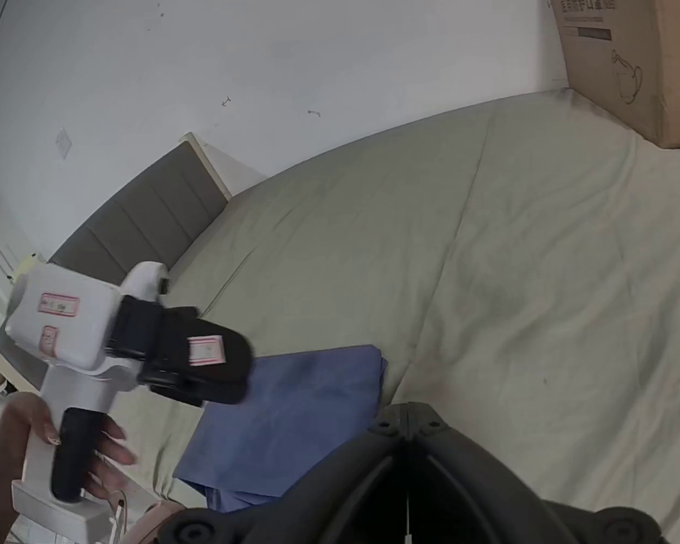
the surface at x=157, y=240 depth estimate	108 centimeters.
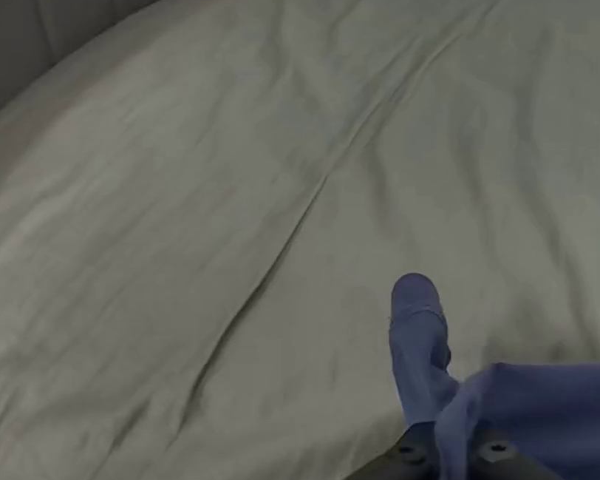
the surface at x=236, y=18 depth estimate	55 centimeters.
